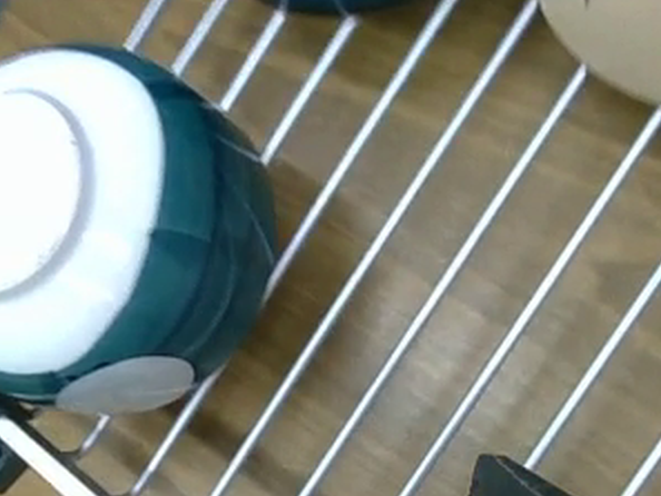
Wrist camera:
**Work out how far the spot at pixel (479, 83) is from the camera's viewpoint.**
I'd estimate 28.8 cm.

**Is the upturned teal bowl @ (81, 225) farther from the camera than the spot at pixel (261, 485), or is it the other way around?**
That's the spot at pixel (261, 485).

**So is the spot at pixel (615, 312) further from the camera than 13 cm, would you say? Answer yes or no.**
yes

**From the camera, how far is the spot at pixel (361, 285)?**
The camera is 30.7 cm from the spot at pixel (361, 285).

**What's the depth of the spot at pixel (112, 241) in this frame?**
Somewhere near 22.4 cm.

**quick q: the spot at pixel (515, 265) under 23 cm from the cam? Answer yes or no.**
no

